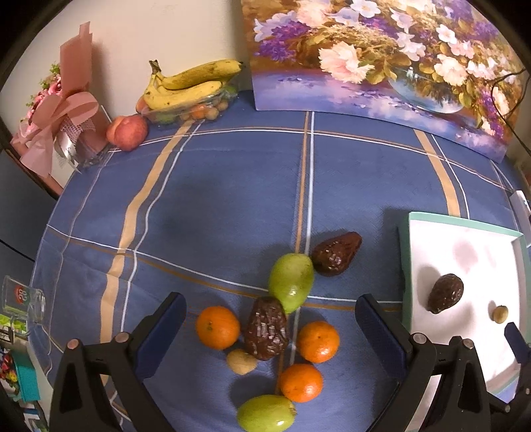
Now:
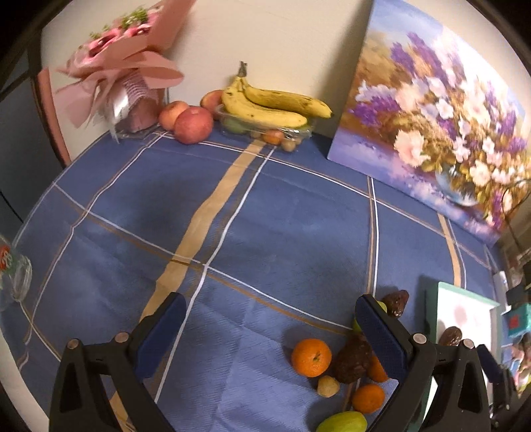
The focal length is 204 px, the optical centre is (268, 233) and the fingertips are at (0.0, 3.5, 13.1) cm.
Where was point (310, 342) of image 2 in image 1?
[207, 310]
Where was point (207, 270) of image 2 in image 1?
[137, 254]
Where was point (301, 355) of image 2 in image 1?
[198, 324]
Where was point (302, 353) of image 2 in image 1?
[199, 322]
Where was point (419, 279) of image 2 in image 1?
[384, 214]
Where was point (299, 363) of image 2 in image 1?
[199, 333]
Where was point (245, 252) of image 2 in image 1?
[165, 230]
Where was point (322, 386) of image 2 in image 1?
[233, 363]
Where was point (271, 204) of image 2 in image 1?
[189, 177]
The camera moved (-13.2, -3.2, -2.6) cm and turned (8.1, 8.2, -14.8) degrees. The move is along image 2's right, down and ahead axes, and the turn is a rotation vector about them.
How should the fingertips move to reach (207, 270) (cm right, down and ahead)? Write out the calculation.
Same point in image 1: (137, 254)
Lens distortion: too large to triangulate
Depth ≈ 21.5 cm
Right of the camera ≈ -6.7 cm
Down from the camera ≈ 4.0 cm
From the fingertips = (right, down, depth) − fingertips = (-6.7, 4.0, 21.5) − (0.0, 3.5, 13.1) = (-6.7, 0.5, 8.4) cm
If I closed now, would that point be between the fingertips? no
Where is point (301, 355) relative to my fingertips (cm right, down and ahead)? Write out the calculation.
Same point in image 1: (198, 324)
Lens distortion: too large to triangulate
Depth ≈ 16.0 cm
Right of the camera ≈ 3.0 cm
Down from the camera ≈ 11.0 cm
From the fingertips = (right, down, depth) − fingertips = (3.0, 11.0, 16.0) − (0.0, 3.5, 13.1) = (3.0, 7.5, 2.9) cm
If I closed now, would that point be between the fingertips? no
